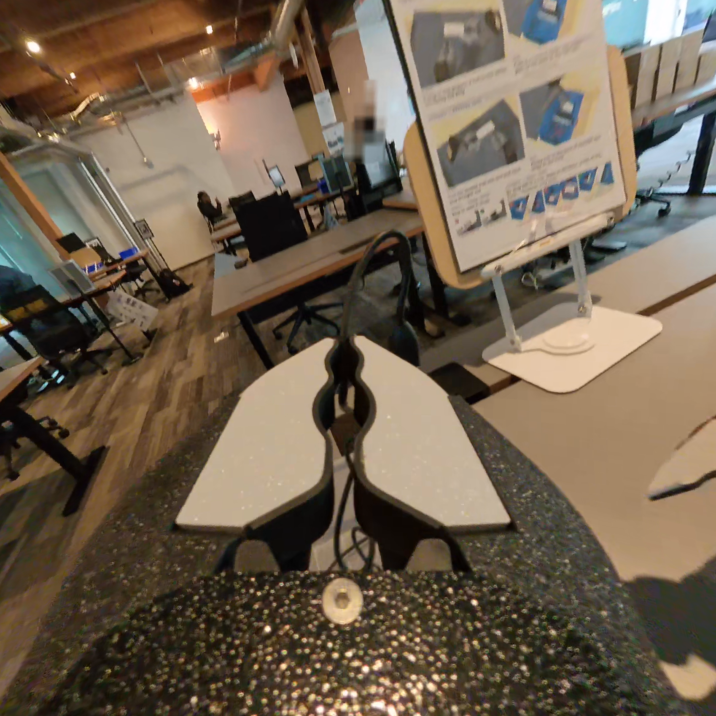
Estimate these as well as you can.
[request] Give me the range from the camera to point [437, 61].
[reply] ~44.1 cm
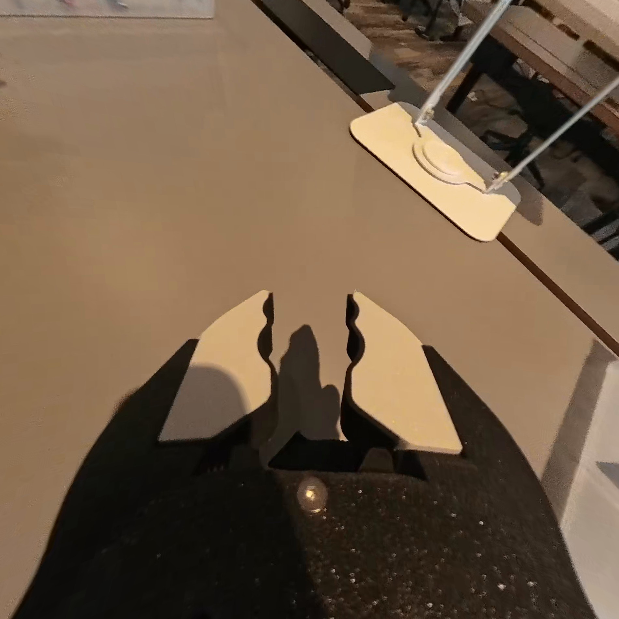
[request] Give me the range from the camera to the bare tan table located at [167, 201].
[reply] ~21.4 cm
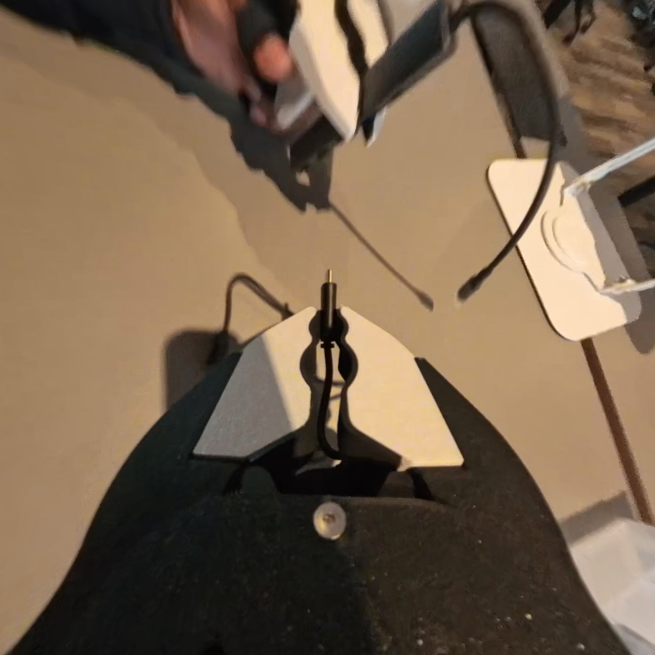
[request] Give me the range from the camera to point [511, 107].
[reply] ~37.6 cm
